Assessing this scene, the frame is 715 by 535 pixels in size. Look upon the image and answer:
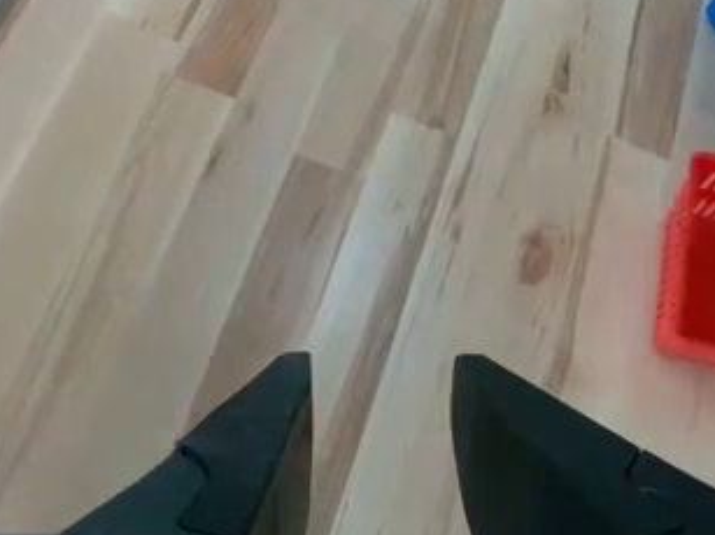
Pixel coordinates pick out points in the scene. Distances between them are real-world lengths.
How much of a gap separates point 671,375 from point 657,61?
0.213 meters

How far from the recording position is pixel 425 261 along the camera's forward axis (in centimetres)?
43.4

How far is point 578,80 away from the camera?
494 millimetres

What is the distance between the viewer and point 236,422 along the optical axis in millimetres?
81

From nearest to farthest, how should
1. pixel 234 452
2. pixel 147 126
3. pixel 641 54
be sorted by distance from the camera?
pixel 234 452 → pixel 147 126 → pixel 641 54

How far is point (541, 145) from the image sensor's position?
473 millimetres

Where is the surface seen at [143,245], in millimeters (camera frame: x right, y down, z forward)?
(-116, -12, 403)

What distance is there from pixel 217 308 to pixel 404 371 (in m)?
0.106

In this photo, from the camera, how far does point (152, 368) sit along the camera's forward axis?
1.260ft

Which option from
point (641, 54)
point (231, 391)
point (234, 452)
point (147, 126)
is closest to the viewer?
point (234, 452)

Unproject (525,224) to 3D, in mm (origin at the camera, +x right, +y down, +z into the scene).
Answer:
(100, -26, 454)

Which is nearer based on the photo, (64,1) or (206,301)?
(206,301)

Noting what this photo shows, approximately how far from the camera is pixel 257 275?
1.348ft

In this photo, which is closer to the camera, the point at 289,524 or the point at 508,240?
the point at 289,524

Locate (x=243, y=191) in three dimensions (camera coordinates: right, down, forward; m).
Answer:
(-0.065, -0.043, 0.424)

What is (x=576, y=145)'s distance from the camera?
0.478 metres

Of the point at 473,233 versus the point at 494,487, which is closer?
the point at 494,487

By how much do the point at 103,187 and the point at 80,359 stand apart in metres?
0.096

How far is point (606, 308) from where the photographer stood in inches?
17.64

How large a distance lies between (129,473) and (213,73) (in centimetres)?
23.1

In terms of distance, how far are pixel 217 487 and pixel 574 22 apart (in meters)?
0.504

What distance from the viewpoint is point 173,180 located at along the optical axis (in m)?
0.417

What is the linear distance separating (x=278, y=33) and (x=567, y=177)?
0.198 meters
